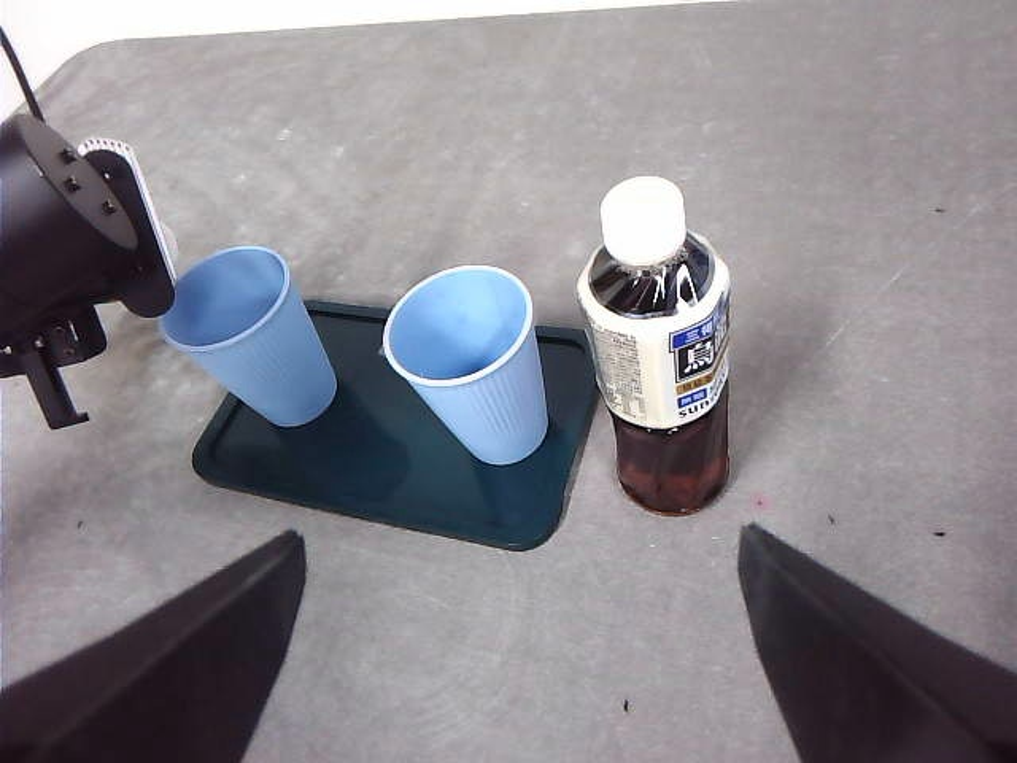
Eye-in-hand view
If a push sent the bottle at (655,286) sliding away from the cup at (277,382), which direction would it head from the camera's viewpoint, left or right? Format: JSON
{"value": "right"}

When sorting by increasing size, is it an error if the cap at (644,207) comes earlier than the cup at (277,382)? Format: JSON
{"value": "no"}

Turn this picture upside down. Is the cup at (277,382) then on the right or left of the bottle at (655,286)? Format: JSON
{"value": "right"}

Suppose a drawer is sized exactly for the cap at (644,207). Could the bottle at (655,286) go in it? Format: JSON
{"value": "no"}

